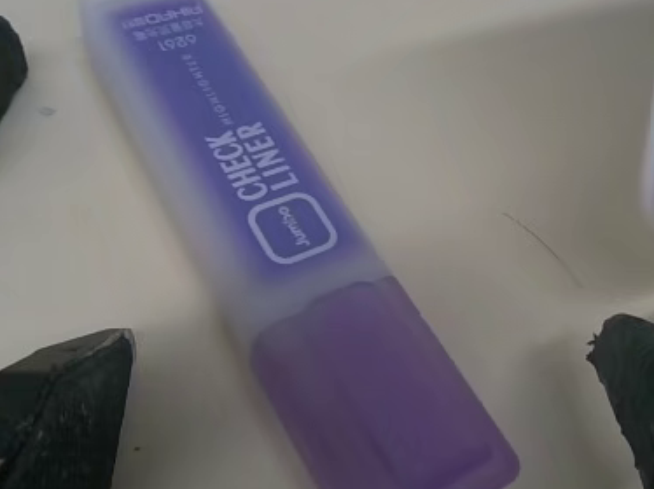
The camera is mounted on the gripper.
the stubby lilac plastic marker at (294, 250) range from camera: 10.9 cm
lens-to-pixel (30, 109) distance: 13.7 cm
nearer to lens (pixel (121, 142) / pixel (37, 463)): pixel (37, 463)
